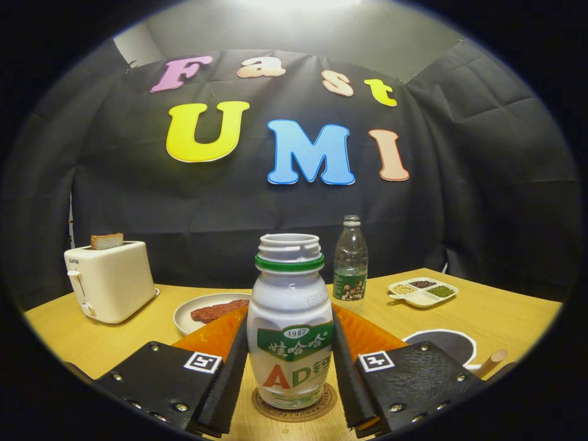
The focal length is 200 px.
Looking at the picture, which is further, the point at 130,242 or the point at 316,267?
the point at 130,242

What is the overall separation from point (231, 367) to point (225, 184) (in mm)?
660

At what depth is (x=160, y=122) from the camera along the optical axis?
577 mm

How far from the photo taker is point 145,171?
22.14 inches

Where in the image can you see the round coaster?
(294, 409)

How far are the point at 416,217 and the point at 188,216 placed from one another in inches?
39.92

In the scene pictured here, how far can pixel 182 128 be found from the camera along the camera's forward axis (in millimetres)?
608

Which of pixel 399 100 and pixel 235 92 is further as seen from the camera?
pixel 399 100

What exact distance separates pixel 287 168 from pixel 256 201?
18.1 centimetres

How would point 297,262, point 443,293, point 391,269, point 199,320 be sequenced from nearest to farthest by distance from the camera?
point 297,262
point 199,320
point 443,293
point 391,269

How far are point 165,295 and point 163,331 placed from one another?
0.197m

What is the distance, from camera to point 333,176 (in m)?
0.774

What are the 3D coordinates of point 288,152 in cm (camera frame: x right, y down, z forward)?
(-2.0, -29.8, 72.5)

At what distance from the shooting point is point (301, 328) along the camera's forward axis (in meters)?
0.093

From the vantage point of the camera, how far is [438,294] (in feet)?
1.197

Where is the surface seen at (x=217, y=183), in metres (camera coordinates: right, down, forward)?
(-0.260, -0.147, 0.642)

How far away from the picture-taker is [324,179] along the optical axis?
76.0 centimetres

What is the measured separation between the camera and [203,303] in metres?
0.311
